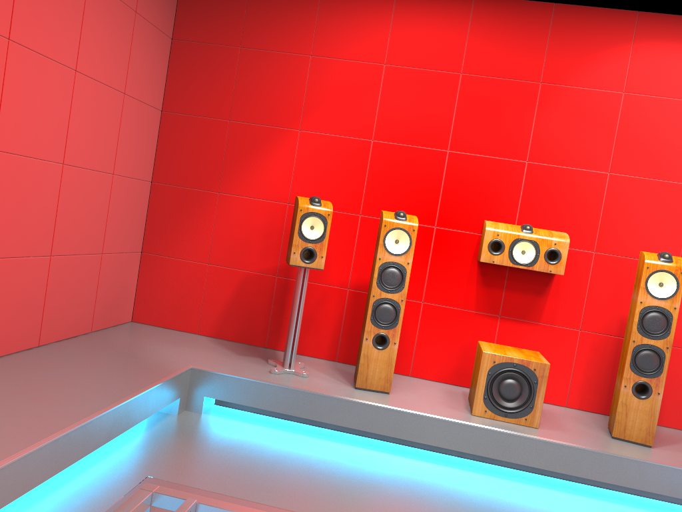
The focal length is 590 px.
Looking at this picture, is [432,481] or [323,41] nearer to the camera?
[432,481]

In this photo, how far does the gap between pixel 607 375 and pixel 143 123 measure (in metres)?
3.41

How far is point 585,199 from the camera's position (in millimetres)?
3702

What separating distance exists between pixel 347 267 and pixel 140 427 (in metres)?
1.64

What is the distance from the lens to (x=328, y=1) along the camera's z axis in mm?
3924

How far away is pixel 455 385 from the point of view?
3862 millimetres

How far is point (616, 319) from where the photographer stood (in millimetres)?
3693

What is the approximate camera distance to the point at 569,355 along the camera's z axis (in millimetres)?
3742

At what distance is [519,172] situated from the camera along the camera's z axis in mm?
3762

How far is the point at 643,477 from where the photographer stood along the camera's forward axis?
9.67 ft

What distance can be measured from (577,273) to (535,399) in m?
0.96

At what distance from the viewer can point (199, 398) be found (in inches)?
130

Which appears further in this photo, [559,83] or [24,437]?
[559,83]

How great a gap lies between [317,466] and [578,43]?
9.69ft

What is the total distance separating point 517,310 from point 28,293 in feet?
9.35

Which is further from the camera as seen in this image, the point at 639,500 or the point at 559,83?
the point at 559,83

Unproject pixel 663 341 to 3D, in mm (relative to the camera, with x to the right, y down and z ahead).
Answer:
(1719, 453, 3152)

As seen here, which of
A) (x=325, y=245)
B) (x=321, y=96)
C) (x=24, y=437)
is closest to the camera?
(x=24, y=437)

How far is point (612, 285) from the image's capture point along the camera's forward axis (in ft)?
12.1

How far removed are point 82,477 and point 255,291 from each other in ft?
6.09

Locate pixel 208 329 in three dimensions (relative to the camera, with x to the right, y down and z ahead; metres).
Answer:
(-0.93, 0.51, 4.12)

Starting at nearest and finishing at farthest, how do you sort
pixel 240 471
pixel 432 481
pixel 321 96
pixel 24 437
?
1. pixel 24 437
2. pixel 240 471
3. pixel 432 481
4. pixel 321 96

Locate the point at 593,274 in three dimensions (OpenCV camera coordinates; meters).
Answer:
(1.59, 0.11, 3.71)
